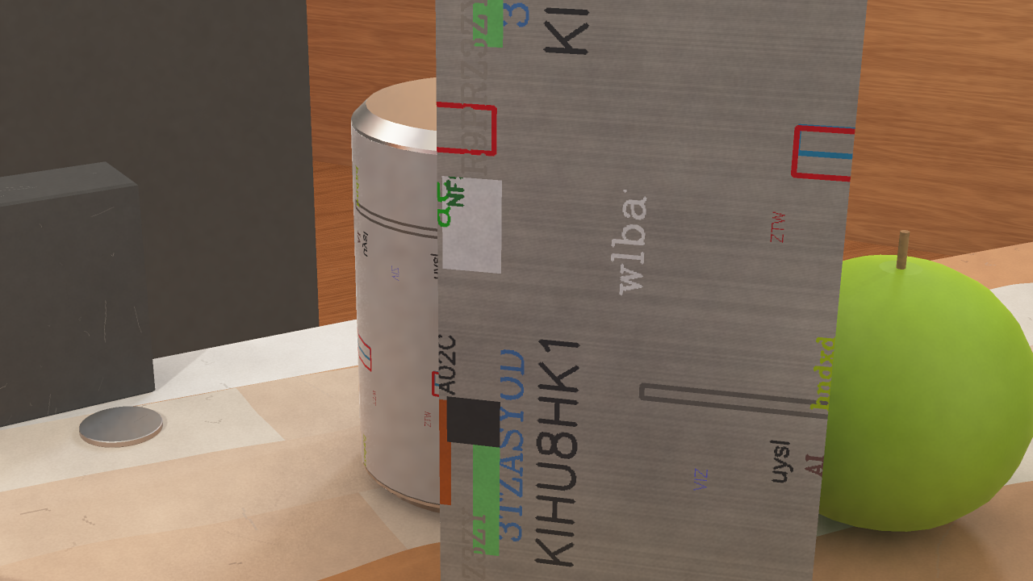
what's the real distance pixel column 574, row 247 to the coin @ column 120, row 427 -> around 19.6 centimetres
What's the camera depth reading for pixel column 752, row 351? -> around 32.7 centimetres
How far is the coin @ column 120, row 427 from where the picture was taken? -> around 46.0 centimetres
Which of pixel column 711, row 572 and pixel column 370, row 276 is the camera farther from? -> pixel column 370, row 276
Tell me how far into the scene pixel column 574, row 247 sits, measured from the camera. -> around 32.7 centimetres
